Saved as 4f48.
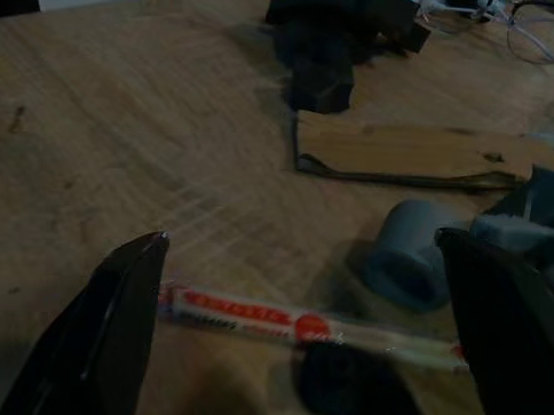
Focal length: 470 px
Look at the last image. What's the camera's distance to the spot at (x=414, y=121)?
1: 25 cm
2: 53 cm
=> 1
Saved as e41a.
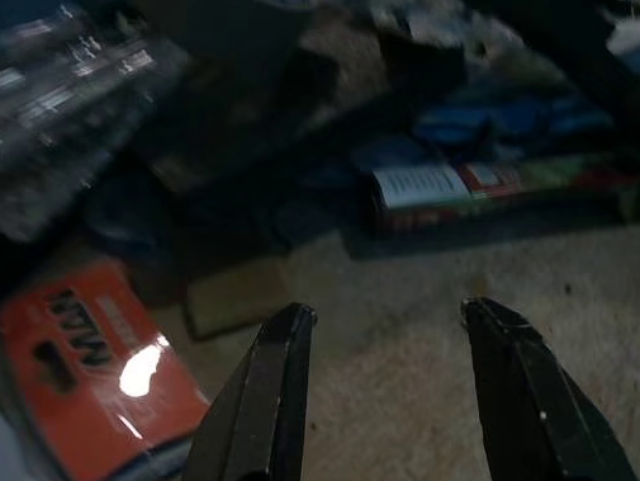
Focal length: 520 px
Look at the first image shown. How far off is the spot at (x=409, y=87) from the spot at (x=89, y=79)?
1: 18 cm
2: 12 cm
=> 1
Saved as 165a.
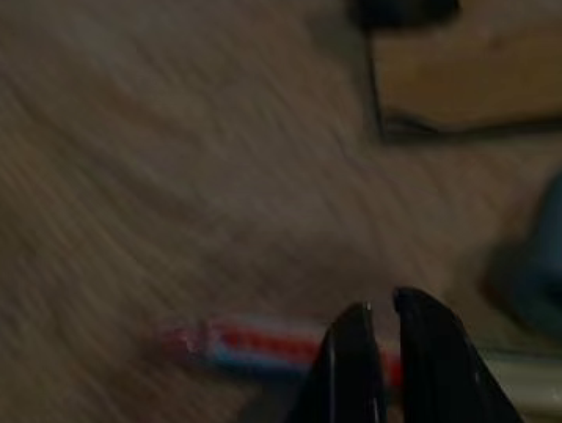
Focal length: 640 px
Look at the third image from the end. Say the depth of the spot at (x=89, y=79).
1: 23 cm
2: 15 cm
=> 1
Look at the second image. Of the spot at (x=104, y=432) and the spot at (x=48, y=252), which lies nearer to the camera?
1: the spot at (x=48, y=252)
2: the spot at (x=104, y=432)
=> 2
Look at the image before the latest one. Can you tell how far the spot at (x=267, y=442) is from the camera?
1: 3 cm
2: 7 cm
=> 2
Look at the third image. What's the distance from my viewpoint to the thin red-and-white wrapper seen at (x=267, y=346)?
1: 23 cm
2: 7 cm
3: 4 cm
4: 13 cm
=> 4
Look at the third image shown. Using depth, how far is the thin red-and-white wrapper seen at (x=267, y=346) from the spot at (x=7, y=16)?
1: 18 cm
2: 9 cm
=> 1
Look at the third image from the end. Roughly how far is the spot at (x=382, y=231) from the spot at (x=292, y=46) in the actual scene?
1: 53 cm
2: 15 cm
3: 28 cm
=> 2
